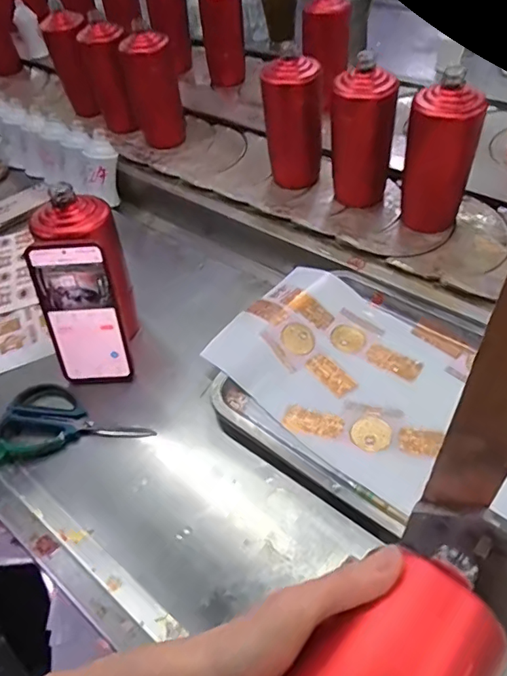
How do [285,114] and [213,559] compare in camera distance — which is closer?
[213,559]

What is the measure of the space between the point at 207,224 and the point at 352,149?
23.5 cm

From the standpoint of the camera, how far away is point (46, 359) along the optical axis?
2.009 feet

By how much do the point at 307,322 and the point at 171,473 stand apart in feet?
0.774

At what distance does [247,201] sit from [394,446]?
462mm

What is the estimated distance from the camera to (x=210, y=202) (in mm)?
813

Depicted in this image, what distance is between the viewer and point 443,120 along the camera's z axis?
59.7 cm

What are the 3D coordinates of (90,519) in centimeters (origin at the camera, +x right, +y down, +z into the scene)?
(-15.2, 16.9, 47.0)

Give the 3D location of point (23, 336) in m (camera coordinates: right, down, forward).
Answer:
(-0.295, -0.002, 0.647)

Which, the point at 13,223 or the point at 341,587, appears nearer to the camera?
the point at 341,587

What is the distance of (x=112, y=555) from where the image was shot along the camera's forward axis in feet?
1.469

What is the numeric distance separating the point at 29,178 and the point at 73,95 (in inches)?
8.93

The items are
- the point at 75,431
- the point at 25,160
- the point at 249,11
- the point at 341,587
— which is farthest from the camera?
the point at 249,11

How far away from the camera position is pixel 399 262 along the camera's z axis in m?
0.654

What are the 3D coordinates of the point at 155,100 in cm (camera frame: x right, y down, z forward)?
(-17.6, -42.7, 90.8)

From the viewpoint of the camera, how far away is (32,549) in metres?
0.452

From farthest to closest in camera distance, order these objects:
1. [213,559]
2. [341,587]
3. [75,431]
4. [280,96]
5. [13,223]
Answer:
1. [13,223]
2. [280,96]
3. [75,431]
4. [213,559]
5. [341,587]

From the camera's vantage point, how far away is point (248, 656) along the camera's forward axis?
25.8cm

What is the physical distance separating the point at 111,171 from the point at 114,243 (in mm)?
355

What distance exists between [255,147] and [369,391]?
561 mm

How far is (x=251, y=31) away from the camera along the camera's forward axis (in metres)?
1.375

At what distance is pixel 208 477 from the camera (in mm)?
489

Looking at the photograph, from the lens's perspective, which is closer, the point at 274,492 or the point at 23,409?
the point at 274,492
